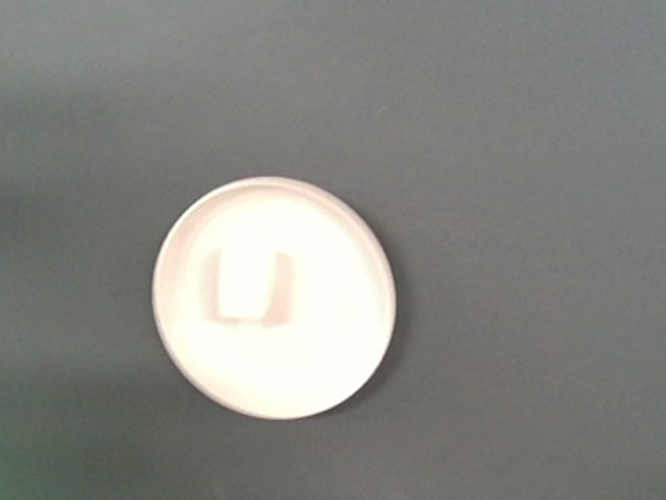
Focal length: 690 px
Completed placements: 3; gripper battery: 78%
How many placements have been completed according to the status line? 3 placements
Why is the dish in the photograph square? The dish is not square; it is round.
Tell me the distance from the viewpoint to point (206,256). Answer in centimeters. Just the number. 57.6
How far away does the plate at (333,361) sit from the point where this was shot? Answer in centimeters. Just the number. 56.7
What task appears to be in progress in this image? No task is clearly evident, as only a still object on a plain grey surface is visible.
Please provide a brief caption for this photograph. A shiny white dish on a grey surface
